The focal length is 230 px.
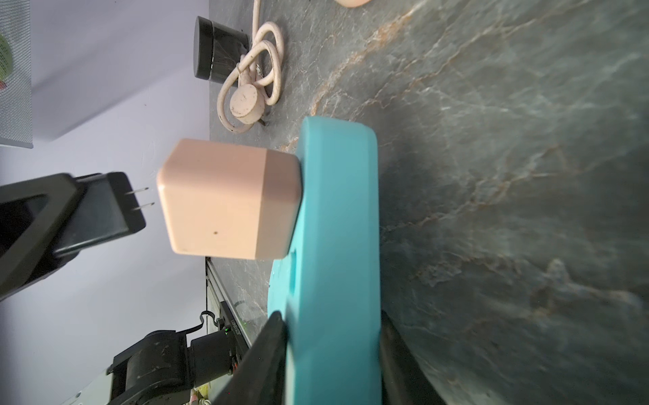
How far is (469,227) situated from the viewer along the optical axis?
0.300ft

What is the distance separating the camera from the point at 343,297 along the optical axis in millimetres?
74

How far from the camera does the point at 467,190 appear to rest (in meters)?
0.092

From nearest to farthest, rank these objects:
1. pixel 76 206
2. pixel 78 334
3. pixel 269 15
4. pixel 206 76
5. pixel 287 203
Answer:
pixel 287 203 → pixel 76 206 → pixel 269 15 → pixel 206 76 → pixel 78 334

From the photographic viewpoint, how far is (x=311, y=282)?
0.073 meters

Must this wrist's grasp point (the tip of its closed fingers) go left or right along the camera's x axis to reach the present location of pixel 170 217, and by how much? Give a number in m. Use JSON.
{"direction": "left", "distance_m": 0.055}

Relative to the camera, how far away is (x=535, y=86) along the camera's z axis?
0.075 meters

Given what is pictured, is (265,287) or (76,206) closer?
(76,206)

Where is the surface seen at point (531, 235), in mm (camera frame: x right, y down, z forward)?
(69, 12, 76)

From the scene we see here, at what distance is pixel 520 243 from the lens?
0.258ft

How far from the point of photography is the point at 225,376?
0.359 metres

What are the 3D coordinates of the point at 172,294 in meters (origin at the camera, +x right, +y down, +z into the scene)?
(-0.409, 0.244, 0.605)

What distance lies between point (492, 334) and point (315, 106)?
16.3 cm

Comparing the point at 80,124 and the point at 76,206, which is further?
the point at 80,124

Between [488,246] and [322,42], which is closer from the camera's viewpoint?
[488,246]

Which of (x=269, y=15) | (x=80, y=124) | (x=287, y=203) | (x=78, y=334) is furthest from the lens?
(x=78, y=334)

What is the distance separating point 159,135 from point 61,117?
0.547 ft

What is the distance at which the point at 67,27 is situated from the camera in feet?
1.500

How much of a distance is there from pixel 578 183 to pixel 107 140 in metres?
0.719

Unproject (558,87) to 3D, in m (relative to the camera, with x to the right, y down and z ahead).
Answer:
(0.072, -0.032, 0.070)

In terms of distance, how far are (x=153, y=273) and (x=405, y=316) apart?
0.675 meters

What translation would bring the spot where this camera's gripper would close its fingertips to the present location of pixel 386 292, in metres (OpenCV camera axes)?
(0.033, -0.002, 0.030)

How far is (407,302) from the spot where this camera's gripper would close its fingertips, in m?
0.045

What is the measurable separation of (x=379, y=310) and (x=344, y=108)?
0.117 metres

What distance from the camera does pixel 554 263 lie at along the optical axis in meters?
0.072

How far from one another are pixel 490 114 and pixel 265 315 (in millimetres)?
285

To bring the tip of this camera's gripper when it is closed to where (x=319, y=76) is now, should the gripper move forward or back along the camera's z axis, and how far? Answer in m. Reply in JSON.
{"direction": "forward", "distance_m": 0.078}
